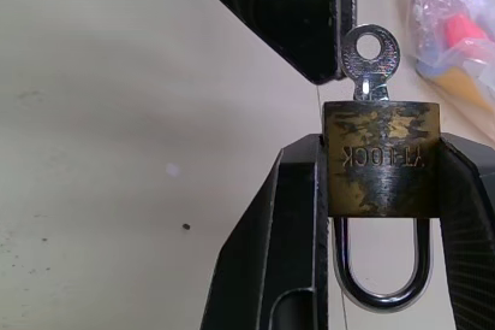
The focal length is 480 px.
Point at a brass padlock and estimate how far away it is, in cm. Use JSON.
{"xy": [381, 142], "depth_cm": 9.4}
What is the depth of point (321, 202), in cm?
7.6
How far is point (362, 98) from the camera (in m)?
0.10
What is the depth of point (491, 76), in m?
0.39
